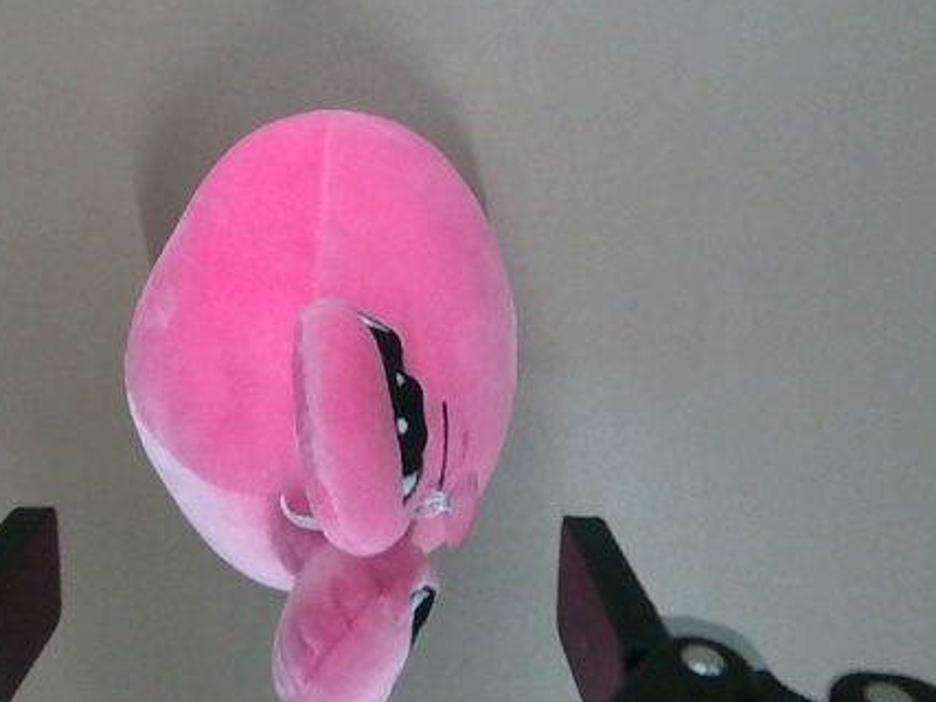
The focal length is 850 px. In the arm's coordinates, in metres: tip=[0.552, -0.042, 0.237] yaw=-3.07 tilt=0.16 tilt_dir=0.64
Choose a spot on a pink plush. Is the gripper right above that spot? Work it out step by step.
Pink plush: pixel (321, 358)
Going straight down, the gripper lands at: (342, 476)
Gap right in the picture ≈ -0.006 m
Gap up in the picture ≈ 0.026 m
Picture right, in the arm's axes = (cos(yaw), sin(yaw)) = (cos(-3.07), sin(-3.07)) = (-0.997, -0.072)
Picture up, in the arm's axes = (-sin(yaw), cos(yaw)) = (0.072, -0.997)
Move = gap right * picture right + gap up * picture up = -0.006 * (-0.997, -0.072) + 0.026 * (0.072, -0.997) = (0.008, -0.025) m
Target = tip + move = (0.552, -0.042) + (0.008, -0.025) = (0.560, -0.067) m
Length of the move = sqrt(0.008^2 + (-0.025)^2) = 0.026 m
Lined up (within 0.02 m)? 0.026 >= 0.02, so no
